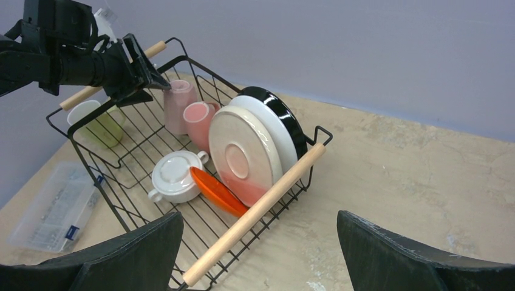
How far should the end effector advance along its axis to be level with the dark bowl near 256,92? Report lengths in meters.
0.327 meters

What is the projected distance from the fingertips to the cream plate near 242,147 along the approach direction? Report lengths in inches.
10.7 inches

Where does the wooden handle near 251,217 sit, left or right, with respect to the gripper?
Left

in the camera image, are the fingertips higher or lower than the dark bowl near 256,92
Lower

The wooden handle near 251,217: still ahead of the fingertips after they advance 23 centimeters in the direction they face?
No

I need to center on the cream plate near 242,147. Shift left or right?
Left

